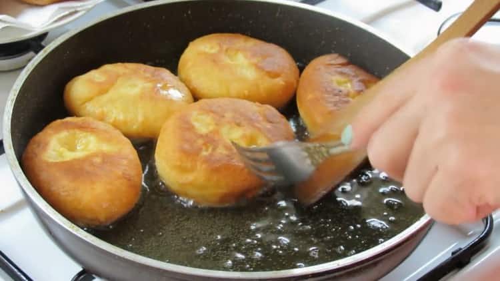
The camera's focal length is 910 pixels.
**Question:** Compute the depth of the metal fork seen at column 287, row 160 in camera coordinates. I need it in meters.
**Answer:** 0.603 m

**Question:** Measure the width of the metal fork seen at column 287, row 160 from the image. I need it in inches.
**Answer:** 1.1 in

